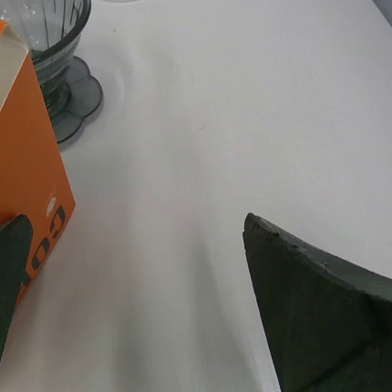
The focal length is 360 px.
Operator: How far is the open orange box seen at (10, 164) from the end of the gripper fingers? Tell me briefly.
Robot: Something like 5.6 cm.
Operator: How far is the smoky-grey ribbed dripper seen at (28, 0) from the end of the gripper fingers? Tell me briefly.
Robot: Something like 18.7 cm.
